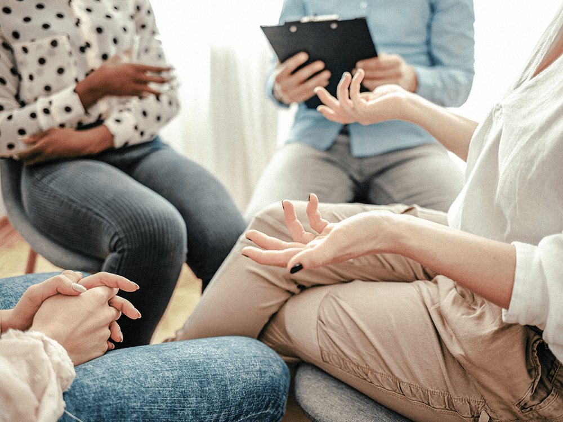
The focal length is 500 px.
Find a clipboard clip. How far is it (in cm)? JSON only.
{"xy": [319, 18], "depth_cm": 100.3}
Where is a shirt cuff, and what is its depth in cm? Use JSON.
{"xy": [526, 289], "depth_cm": 62.5}
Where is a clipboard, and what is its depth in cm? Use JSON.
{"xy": [323, 44], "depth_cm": 103.8}
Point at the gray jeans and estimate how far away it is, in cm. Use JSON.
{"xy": [360, 177], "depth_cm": 125.0}
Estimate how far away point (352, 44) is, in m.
1.038
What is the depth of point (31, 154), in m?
0.821
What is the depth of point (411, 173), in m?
1.200
